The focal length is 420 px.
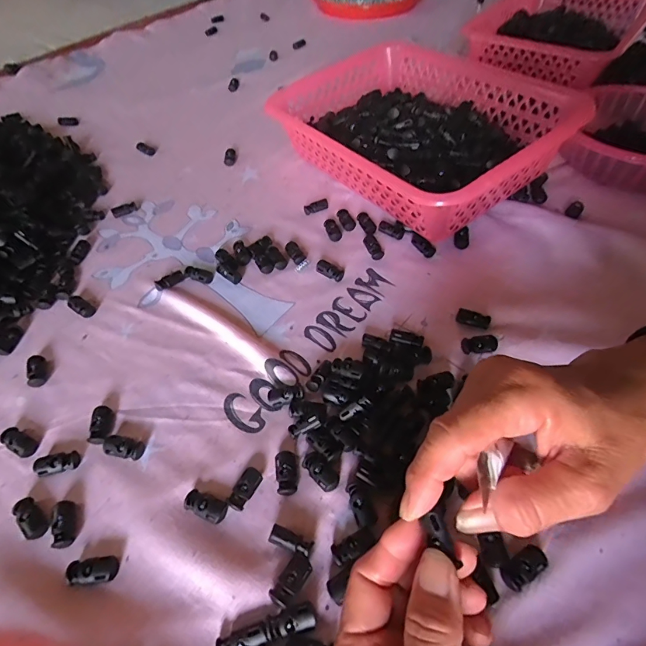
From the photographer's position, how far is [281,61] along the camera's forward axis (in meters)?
0.74

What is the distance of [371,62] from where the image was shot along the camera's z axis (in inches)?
21.32

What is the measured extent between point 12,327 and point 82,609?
0.25m

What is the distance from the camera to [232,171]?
0.53m

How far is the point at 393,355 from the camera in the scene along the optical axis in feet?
1.11

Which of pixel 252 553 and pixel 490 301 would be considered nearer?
pixel 252 553

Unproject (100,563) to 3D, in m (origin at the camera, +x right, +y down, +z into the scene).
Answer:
(-0.136, 0.146, 0.257)

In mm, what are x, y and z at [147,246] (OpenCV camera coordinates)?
(-186, -81, 447)

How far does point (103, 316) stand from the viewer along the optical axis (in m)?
0.39

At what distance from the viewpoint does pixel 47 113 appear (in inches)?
25.10

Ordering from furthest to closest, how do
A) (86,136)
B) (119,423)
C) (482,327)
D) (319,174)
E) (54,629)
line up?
(86,136) → (319,174) → (482,327) → (119,423) → (54,629)

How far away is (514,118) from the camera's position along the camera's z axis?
1.480 ft

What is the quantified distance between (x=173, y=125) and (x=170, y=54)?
0.892 feet

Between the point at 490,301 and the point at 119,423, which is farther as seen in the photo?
the point at 490,301

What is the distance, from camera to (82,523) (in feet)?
0.91

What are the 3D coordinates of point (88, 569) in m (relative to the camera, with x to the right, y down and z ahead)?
(-0.141, 0.148, 0.253)

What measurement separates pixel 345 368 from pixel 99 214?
0.35 m

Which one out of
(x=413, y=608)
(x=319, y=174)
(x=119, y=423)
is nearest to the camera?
(x=413, y=608)

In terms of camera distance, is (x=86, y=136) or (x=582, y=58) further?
(x=86, y=136)

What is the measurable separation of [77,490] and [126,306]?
0.551 ft

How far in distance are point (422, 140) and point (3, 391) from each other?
0.45 m

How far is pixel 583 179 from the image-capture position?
0.47 metres

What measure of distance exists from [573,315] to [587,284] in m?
0.04
